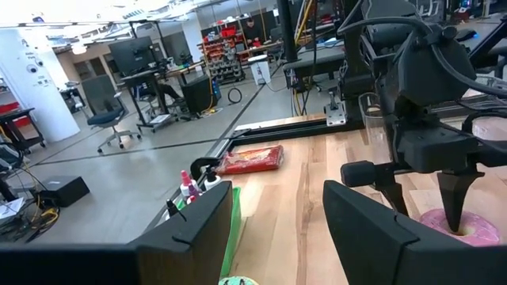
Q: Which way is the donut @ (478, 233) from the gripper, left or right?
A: Right
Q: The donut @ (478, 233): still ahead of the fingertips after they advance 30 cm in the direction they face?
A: No
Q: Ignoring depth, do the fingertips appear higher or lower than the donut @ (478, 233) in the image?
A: Higher
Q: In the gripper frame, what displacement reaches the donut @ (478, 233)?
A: Right 24.4 cm; down 14.0 cm; forward 14.3 cm
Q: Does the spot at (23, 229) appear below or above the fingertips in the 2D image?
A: Below
